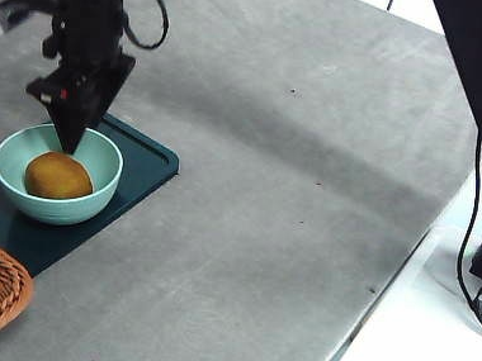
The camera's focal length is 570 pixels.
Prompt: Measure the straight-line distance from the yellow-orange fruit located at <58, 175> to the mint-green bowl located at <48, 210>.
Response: 4 cm

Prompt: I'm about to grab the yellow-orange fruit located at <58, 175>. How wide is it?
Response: 6 cm

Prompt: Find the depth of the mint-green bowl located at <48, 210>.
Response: 54 cm

